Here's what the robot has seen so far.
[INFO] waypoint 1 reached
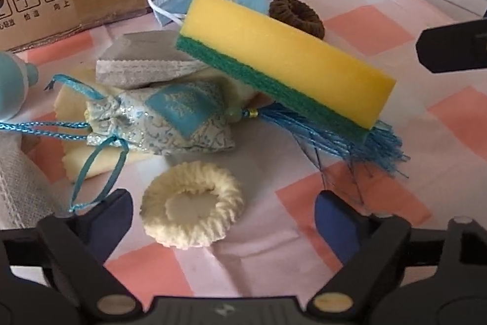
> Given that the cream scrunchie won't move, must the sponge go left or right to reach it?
left
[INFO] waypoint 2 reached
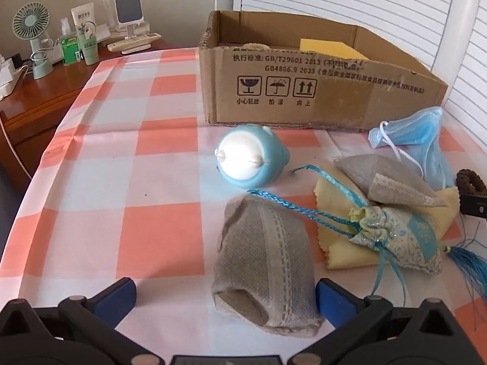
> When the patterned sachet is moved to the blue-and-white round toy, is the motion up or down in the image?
up
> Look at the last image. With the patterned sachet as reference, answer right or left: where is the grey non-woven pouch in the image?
left
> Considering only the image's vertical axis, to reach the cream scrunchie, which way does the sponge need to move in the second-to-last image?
down
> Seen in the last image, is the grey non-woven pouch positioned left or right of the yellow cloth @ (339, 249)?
left
